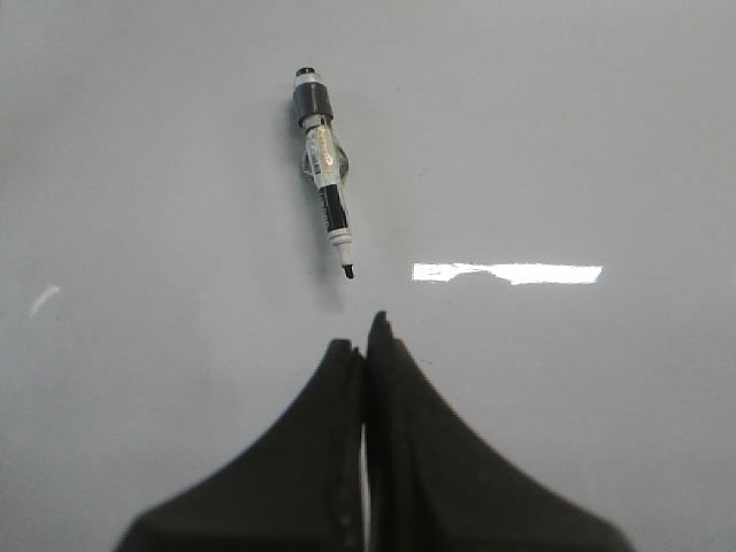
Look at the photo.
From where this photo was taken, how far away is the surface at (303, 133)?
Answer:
approximately 385 mm
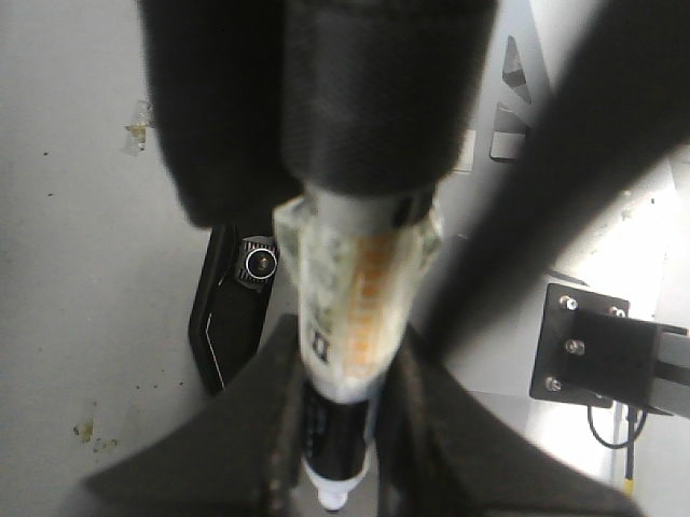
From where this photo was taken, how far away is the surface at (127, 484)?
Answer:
approximately 53 mm
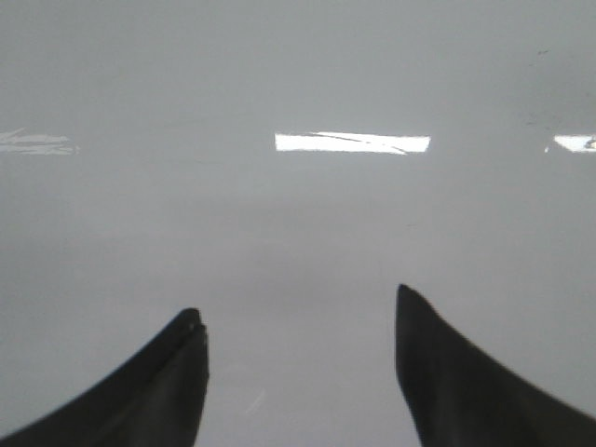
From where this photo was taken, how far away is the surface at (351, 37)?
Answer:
approximately 388 mm
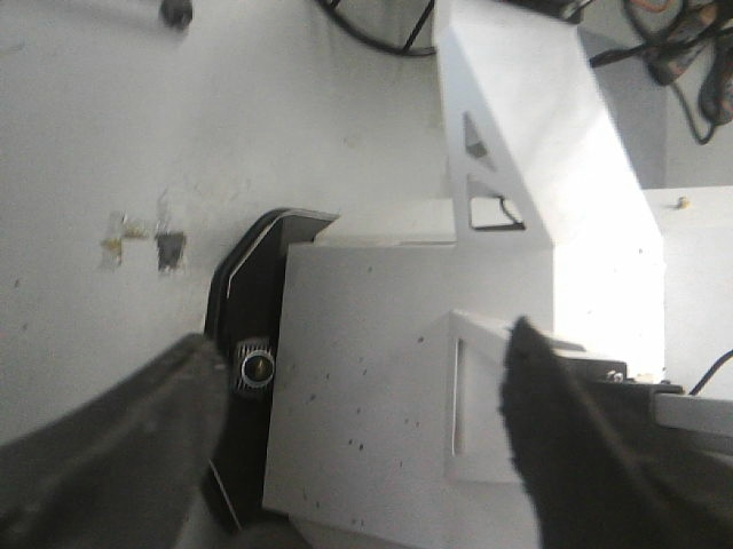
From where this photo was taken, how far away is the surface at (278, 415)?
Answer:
approximately 815 mm
